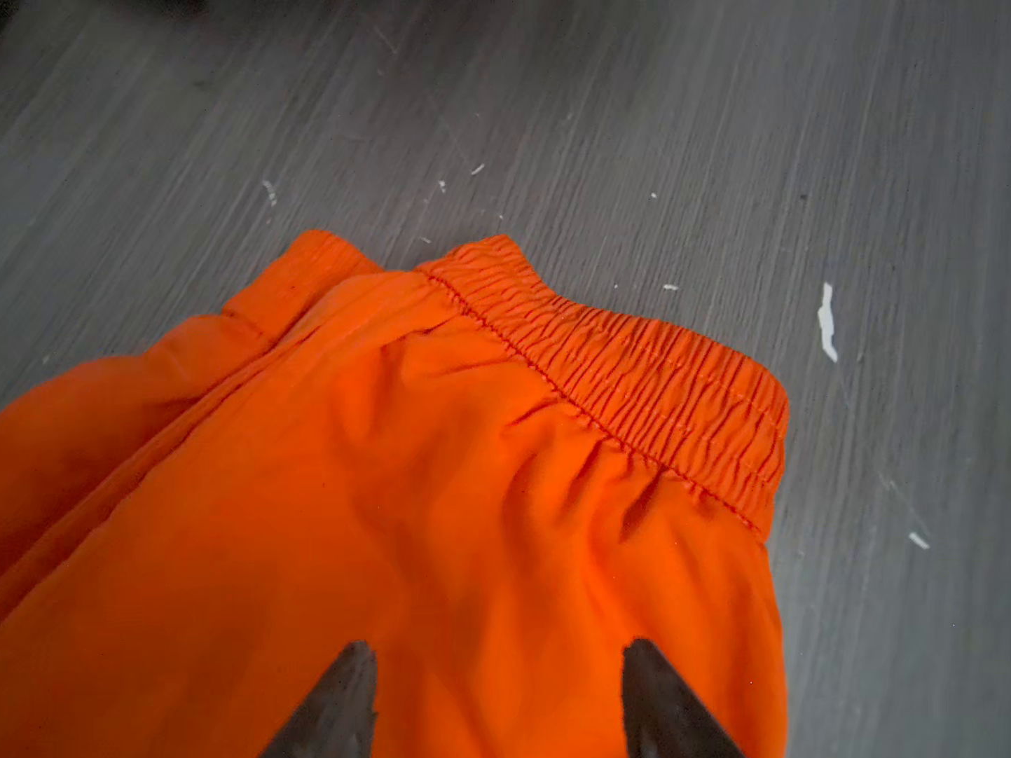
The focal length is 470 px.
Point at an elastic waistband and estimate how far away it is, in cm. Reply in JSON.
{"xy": [682, 398], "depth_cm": 17.2}
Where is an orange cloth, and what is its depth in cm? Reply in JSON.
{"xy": [457, 468], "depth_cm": 15.8}
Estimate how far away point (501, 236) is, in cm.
19.3
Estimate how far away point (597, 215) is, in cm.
21.0
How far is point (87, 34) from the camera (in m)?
0.207
